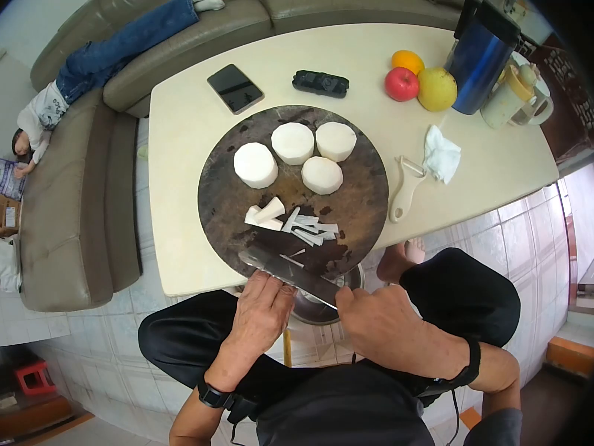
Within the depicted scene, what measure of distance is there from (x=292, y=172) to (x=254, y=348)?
0.267 m

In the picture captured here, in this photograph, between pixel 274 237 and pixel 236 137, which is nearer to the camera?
pixel 274 237

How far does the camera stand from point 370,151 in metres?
0.346

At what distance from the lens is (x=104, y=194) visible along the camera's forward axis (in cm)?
70.9

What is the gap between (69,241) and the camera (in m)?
0.484

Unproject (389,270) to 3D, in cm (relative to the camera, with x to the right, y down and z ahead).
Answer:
(25.5, 12.7, 58.2)

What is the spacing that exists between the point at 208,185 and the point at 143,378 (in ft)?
3.817

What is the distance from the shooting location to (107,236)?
66.8 cm

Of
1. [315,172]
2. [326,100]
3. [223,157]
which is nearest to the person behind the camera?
[315,172]

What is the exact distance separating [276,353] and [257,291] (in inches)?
23.56

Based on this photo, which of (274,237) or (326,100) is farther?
(326,100)

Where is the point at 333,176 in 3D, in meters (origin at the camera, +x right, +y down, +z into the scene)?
(0.052, -0.066, 0.318)

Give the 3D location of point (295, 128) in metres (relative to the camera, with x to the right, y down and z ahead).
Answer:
(0.000, -0.142, 0.323)

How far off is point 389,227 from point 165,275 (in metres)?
0.428

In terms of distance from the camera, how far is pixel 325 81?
0.407m

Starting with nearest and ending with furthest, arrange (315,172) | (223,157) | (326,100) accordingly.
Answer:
(315,172) → (223,157) → (326,100)

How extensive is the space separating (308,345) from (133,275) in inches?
30.21

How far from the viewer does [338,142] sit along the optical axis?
314mm

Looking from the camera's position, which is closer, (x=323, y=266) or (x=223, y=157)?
(x=323, y=266)

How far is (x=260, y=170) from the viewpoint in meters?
0.324

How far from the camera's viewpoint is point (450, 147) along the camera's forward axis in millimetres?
368

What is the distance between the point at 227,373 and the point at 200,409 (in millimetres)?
81

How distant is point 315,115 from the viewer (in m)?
0.366
